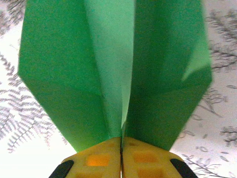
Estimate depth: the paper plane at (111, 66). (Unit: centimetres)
Its depth is about 9.3 centimetres.

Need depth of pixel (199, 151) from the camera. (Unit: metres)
Somewhere near 0.098 metres.

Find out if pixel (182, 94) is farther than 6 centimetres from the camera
Yes

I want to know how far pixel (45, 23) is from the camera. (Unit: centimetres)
About 7.9 centimetres.

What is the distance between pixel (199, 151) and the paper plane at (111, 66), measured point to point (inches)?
Around 3.3 inches, point to point.

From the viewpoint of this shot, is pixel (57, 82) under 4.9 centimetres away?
No

